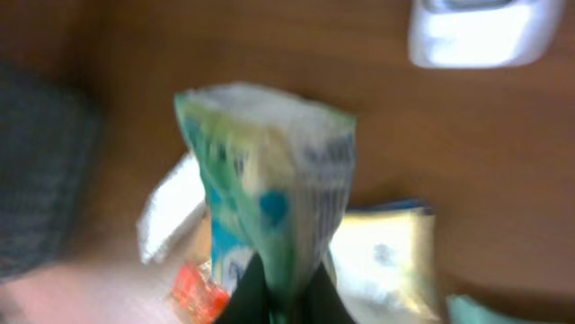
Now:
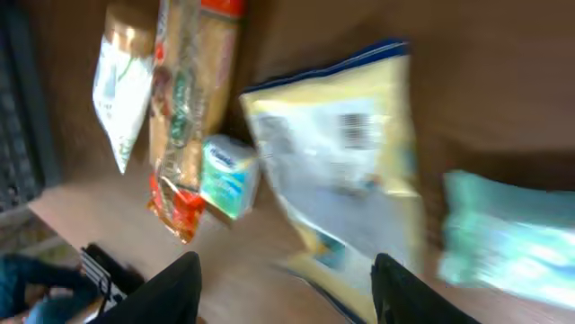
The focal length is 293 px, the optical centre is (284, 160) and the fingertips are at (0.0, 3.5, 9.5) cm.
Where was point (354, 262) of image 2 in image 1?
out of view
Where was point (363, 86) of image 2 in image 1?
[391, 226]
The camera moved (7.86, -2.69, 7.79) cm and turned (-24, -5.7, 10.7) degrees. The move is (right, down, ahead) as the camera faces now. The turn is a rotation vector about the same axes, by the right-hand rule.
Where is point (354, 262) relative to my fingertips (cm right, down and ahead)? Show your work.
Same point in image 1: out of view, so can't triangulate
Depth by eye: about 22.1 cm
Right of the camera = (x - centre x) * depth / focal length = (354 - 284) * 22.1 / 293 = 5.3 cm
Down from the camera = (y - centre y) * depth / focal length = (262 - 160) * 22.1 / 293 = 7.7 cm
From the fingertips = (right, down, depth) - fingertips = (5.3, 7.7, 22.1) - (0.0, 3.5, 9.5) = (5.3, 4.2, 12.6) cm
Would closing now pinch that exact spot? no
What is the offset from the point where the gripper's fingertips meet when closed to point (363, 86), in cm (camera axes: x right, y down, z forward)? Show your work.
Same point in image 1: (391, 226)
Lens distortion: small
With the camera's turn undone = (391, 226) rotated by (24, 5.7, -10.7) degrees = (426, 77)
Disparity in x = 426 - 363 = 63 px
Pixels from centre = 426 - 284 = 142 px
Depth = (focal length * move right - pixels from centre * move ahead) / disparity = (293 * 7.86 - 142 * 7.79) / 63 = (2302.98 - 1106.18) / 63 = 1196.8 / 63 = 19.0 cm
Right of the camera = (x - centre x) * depth / focal length = (363 - 284) * 19.0 / 293 = 5.1 cm
Down from the camera = (y - centre y) * depth / focal length = (86 - 160) * 19.0 / 293 = -4.8 cm
From the fingertips = (right, down, depth) - fingertips = (5.1, -4.8, 19.0) - (0.0, 3.5, 9.5) = (5.1, -8.3, 9.5) cm
Would closing now pinch that exact spot? no
